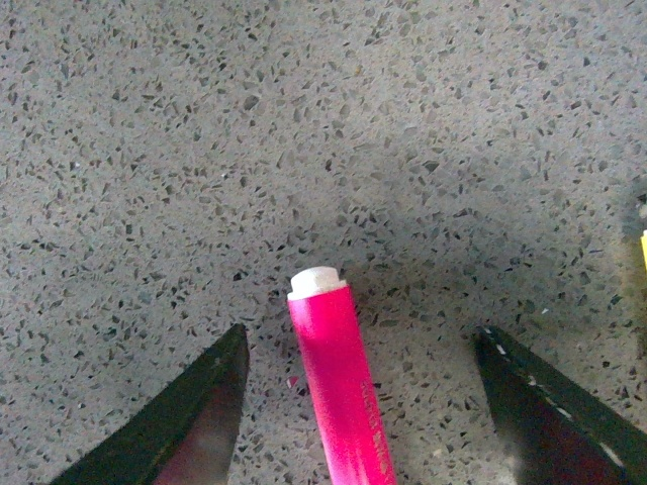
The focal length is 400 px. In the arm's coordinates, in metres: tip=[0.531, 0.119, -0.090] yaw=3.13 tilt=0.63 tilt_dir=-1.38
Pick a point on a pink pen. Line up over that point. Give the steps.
Pink pen: pixel (319, 300)
Where the gripper would land: (355, 337)
Offset right in the picture ≈ -0.007 m
Offset up in the picture ≈ 0.010 m
Picture right, in the arm's axes = (cos(yaw), sin(yaw)) = (cos(3.13), sin(3.13)) = (-1.000, 0.012)
Picture up, in the arm's axes = (-sin(yaw), cos(yaw)) = (-0.012, -1.000)
Move = offset right × picture right + offset up × picture up = -0.007 × (-1.000, 0.012) + 0.010 × (-0.012, -1.000) = (0.007, -0.010) m
Goal = tip + move = (0.531, 0.119) + (0.007, -0.010) = (0.538, 0.109) m
Length of the move = √(0.007² + (-0.010)²) = 0.012 m
Lined up already (within 0.02 m)? 0.012 < 0.02, so yes
